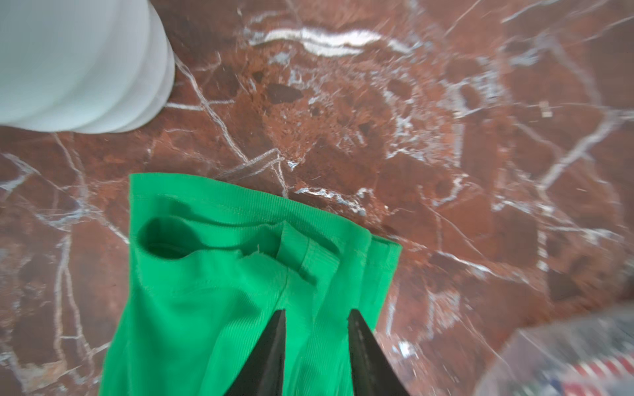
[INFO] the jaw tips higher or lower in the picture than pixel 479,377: Higher.
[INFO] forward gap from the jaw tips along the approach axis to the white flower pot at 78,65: 4.9 cm.
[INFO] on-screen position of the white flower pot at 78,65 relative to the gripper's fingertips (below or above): Above.
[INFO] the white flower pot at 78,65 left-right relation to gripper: Left.
